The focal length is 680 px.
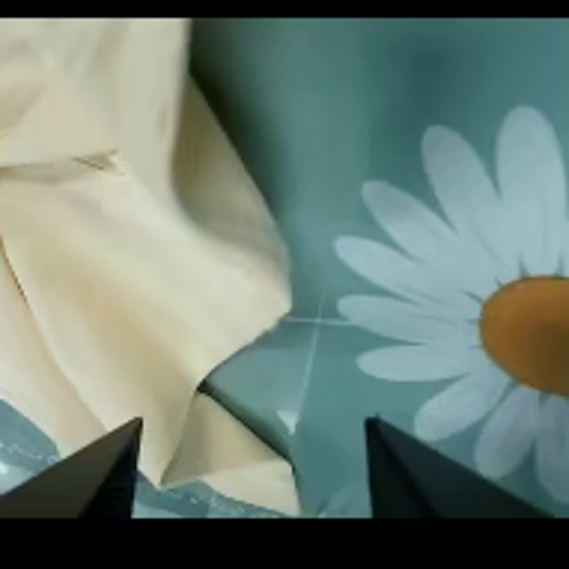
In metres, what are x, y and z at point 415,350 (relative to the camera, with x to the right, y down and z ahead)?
(0.039, 0.020, 0.206)

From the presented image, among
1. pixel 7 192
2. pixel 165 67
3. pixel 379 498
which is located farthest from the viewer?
pixel 7 192

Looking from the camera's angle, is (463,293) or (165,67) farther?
(463,293)

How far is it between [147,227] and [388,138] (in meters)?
0.093

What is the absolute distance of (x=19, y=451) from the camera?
0.394 m

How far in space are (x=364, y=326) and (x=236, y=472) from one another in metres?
0.090

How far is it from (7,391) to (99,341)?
8.7 cm

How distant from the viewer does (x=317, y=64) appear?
0.547ft

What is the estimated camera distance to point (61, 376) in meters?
0.282

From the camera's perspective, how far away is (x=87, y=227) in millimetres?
238

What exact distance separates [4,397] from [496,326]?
0.222m

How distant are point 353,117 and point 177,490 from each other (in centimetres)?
22.3

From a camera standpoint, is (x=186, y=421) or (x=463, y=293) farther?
(x=186, y=421)

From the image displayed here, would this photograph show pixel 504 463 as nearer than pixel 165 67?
No

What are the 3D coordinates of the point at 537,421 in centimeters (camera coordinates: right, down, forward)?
(7.3, 4.0, 20.0)

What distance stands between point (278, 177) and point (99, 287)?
0.086 meters

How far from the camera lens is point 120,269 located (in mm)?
242

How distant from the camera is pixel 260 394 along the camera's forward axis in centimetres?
25.5

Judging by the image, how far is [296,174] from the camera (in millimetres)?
188

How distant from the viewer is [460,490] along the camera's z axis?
14.5 cm

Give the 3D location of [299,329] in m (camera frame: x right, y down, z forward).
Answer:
(0.005, 0.015, 0.224)

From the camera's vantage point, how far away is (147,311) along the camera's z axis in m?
0.241

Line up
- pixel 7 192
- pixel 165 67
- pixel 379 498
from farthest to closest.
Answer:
pixel 7 192 > pixel 379 498 > pixel 165 67
